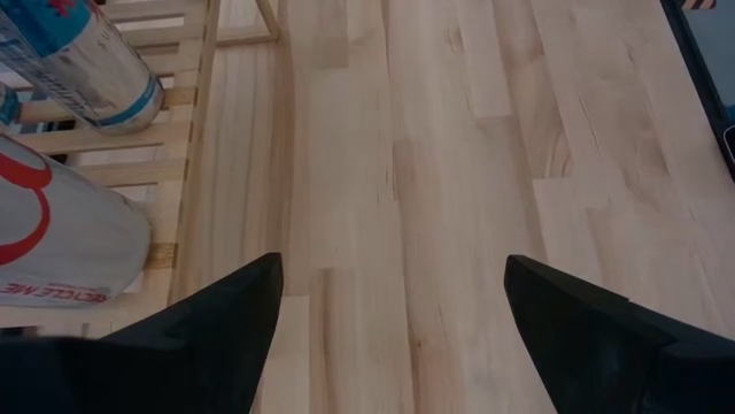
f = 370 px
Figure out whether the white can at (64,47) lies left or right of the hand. Left
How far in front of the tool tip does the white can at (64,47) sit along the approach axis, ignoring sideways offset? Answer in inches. 3.7 in
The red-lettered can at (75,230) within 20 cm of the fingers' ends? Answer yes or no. Yes
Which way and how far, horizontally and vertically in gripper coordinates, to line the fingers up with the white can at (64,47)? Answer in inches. Left by 6.2 in / up by 2.7 in
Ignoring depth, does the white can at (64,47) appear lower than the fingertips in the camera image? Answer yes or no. No
